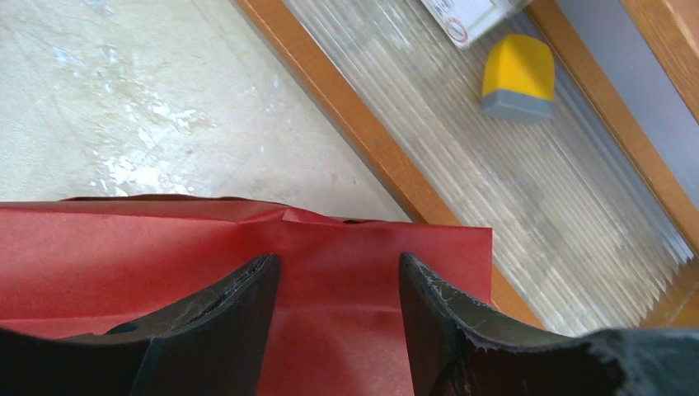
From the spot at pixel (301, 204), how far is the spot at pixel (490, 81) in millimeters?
Roughly 148 mm in a straight line.
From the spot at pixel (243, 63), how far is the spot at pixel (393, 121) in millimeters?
Roughly 103 mm in a straight line.
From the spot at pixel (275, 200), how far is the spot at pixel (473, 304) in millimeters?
Roughly 154 mm in a straight line.
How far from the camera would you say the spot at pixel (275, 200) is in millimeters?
I'd estimate 220 mm.
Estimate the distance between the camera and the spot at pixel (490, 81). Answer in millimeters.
233 mm from the camera.
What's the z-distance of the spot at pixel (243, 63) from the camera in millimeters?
I'd estimate 219 mm.
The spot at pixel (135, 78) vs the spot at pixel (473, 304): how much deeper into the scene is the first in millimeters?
About 112 mm.
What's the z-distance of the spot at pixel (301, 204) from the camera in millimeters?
That's 224 mm.
